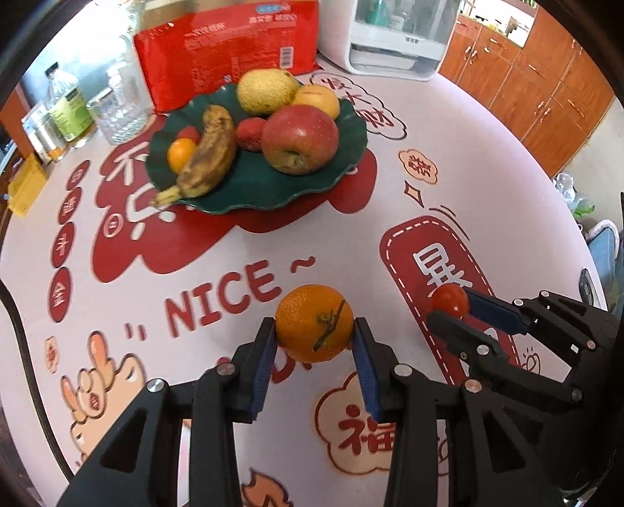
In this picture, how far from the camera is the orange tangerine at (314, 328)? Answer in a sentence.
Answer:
The orange tangerine at (314, 328) sits about 98 mm away.
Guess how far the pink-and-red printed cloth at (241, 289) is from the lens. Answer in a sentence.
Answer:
The pink-and-red printed cloth at (241, 289) sits about 172 mm away.
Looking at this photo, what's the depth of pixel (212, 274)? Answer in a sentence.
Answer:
The depth is 174 mm.
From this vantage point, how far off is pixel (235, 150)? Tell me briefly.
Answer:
Maybe 199 mm.
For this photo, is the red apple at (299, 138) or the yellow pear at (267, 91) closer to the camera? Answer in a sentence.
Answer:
That would be the red apple.
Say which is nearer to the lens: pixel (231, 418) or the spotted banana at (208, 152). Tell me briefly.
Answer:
Should be pixel (231, 418).
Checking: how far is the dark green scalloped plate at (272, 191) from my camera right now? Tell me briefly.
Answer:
193 mm.
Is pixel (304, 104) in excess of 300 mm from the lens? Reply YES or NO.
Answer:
NO
